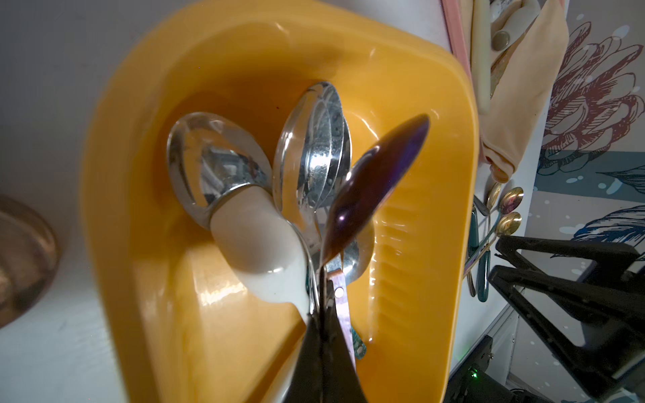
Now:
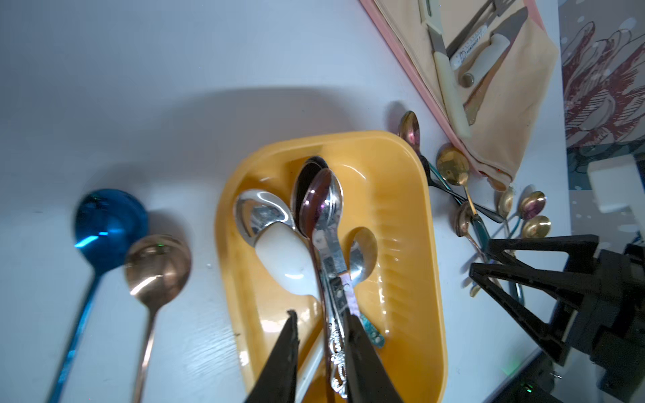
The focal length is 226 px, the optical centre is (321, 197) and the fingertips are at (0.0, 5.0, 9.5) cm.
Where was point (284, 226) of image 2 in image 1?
[264, 195]
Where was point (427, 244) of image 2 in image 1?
[458, 238]
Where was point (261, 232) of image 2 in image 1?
[221, 201]
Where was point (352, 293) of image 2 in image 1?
[344, 297]
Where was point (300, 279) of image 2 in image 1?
[279, 282]
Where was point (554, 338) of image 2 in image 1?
[599, 371]
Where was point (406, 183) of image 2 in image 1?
[447, 155]
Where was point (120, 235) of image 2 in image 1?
out of view
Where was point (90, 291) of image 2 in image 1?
out of view
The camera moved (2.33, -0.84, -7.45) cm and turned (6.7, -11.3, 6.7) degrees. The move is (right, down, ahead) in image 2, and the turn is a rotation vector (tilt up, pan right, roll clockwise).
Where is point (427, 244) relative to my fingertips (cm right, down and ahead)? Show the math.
Same point in image 1: (458, 238)
Lens distortion: small
With the camera's turn undone = (458, 238) rotated by (-6.7, 11.3, -6.7) degrees = (540, 253)
Parallax in x = 540 - 427 = 113 px
Pixels from centre = 540 - 321 = 219 px
Depth = (focal length * move right - pixels from centre * move ahead) / parallax = (226 * 2.33 - 219 * (-7.45)) / 113 = (526.58 - (-1631.55)) / 113 = 2158.13 / 113 = 19.1 cm
Right of the camera: about 9.0 cm
Down from the camera: about 3.7 cm
From the fingertips = (right, down, depth) - fingertips = (9.0, 3.7, 19.1) - (0.0, 5.0, 9.5) = (9.0, -1.3, 9.6) cm
Would the fingertips close on that exact spot? no
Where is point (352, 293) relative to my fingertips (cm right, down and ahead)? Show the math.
Same point in image 1: (344, 297)
Lens distortion: small
With the camera's turn undone = (344, 297) rotated by (-6.7, 11.3, -6.7) degrees = (408, 330)
Parallax in x = 408 - 352 = 56 px
Pixels from centre = 408 - 321 = 87 px
Depth = (focal length * move right - pixels from centre * move ahead) / parallax = (226 * 2.33 - 87 * (-7.45)) / 56 = (526.58 - (-648.15)) / 56 = 1174.73 / 56 = 21.0 cm
Right of the camera: about 2.9 cm
Down from the camera: about 8.4 cm
From the fingertips = (right, down, depth) - fingertips = (2.9, 8.4, 21.0) - (0.0, 5.0, 9.5) = (2.9, 3.4, 11.5) cm
Would the fingertips close on that exact spot? no
